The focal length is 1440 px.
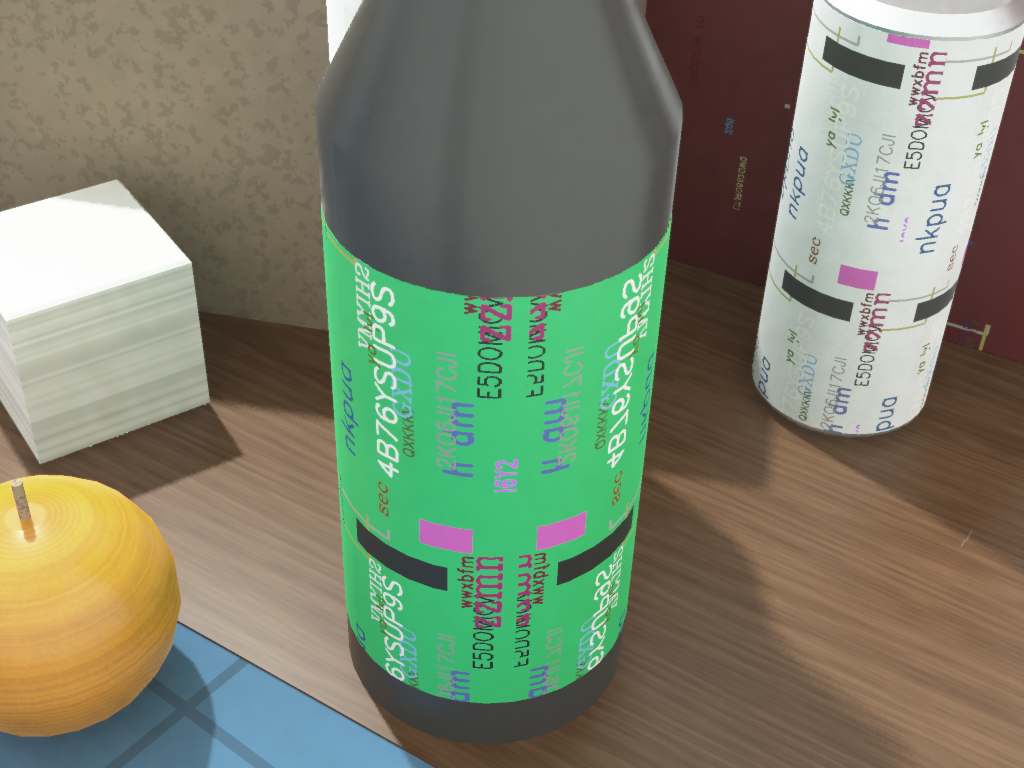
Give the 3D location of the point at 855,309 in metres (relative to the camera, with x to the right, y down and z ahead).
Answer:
(0.094, -0.020, 0.395)

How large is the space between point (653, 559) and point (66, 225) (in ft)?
0.626

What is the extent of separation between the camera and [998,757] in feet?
1.113

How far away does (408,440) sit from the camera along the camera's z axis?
284mm

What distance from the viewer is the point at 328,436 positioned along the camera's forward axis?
1.385 ft

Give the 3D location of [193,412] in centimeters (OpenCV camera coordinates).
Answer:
(-9.5, 0.8, 42.9)

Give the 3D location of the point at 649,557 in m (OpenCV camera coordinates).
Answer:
(0.037, 0.047, 0.387)

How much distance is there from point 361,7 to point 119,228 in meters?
0.176

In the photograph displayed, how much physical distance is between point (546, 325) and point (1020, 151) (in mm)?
219

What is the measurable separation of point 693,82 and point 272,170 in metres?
0.136

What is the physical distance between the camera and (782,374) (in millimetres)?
422

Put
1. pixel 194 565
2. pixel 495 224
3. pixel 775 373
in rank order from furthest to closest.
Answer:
pixel 775 373, pixel 194 565, pixel 495 224

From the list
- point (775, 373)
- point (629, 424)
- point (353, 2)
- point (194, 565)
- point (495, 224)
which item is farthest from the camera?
point (775, 373)

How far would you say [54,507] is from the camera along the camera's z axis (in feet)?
1.045

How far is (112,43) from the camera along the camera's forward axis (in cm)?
41.4

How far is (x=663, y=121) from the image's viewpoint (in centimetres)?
25.9

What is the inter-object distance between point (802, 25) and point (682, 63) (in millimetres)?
42

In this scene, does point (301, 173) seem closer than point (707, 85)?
Yes

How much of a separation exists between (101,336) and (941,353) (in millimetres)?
260

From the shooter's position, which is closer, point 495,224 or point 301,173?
point 495,224

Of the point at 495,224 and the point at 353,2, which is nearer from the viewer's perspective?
the point at 495,224

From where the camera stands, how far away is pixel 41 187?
451 mm

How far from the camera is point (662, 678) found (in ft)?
1.164
